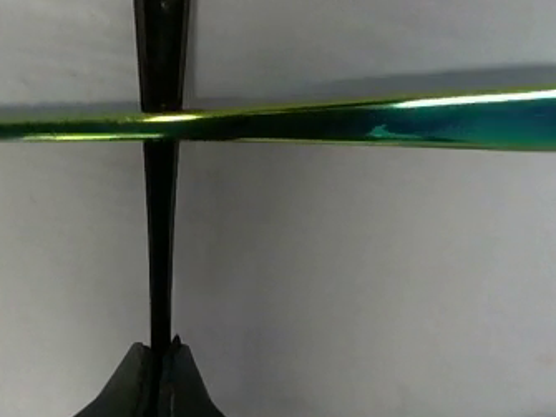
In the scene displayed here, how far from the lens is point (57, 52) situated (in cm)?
12.3

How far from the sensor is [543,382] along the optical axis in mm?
169

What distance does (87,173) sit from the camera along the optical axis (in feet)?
0.45

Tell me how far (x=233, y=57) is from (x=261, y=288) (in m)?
0.06

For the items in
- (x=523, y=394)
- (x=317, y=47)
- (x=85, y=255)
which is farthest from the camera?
(x=523, y=394)

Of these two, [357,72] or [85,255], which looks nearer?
[357,72]

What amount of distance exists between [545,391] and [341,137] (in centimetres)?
9.2

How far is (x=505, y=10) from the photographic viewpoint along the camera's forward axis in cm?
12.0

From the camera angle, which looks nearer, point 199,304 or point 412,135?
point 412,135

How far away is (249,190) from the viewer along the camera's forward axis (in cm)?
13.9

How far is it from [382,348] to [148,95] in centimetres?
8.5

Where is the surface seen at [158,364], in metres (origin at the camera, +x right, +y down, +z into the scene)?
(-0.024, 0.031, 0.127)

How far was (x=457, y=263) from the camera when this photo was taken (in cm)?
14.9

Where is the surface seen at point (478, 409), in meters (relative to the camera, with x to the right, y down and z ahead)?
(0.053, 0.053, 0.175)

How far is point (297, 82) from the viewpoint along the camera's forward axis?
12.7 cm

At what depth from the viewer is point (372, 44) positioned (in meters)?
0.12

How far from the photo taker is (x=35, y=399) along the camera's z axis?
0.582 ft

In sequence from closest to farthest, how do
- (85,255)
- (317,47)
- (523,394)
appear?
(317,47) → (85,255) → (523,394)

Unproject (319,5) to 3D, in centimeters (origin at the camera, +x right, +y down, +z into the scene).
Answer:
(0.7, -3.5, 11.9)

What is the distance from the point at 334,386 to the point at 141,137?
3.36 inches

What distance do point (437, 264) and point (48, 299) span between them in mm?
93

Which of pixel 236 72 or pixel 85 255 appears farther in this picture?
pixel 85 255

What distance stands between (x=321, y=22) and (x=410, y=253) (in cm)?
5.5
